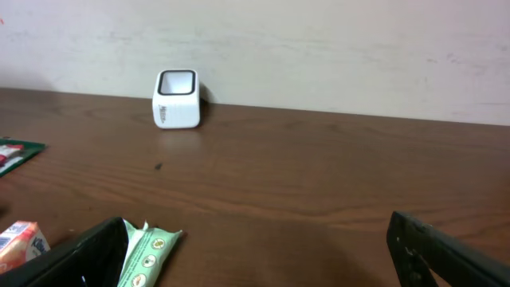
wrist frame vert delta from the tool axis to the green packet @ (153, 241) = down 12.5 cm
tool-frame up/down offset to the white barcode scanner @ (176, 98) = down 5.6 cm
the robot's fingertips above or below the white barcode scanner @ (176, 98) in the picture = below
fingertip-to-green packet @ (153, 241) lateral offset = left 9.9 cm
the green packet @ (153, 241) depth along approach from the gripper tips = 11.9 cm
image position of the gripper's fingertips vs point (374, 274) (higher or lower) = higher
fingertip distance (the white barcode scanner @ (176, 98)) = 43.4 cm
